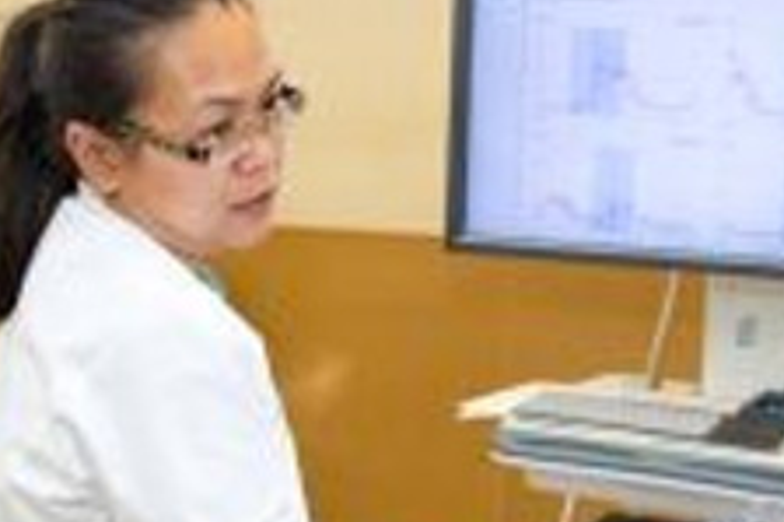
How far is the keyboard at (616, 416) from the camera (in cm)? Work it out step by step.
Edge pixels: (516, 404), (717, 424)
Physical size ≈ 19.3 cm
Size in the image = sqrt((717 - 516)^2 + (424 - 404)^2) = 202 px
Focal length ≈ 1680 px
Distance from the camera = focal length * physical size / size in the image = 1680 * 19.3 / 202 = 160.5 cm
